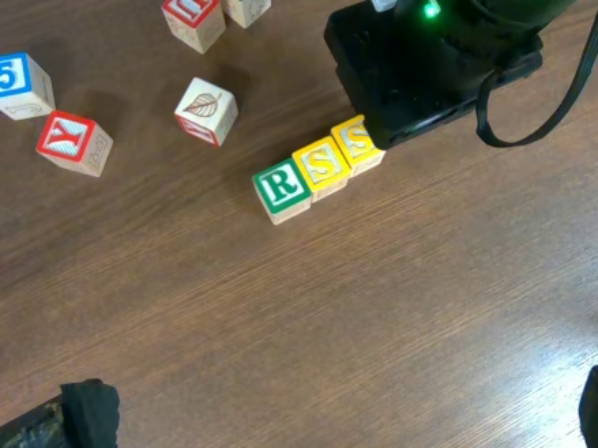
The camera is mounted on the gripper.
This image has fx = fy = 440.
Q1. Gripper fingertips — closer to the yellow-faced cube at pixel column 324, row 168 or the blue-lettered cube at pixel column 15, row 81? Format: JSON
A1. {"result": "yellow-faced cube"}

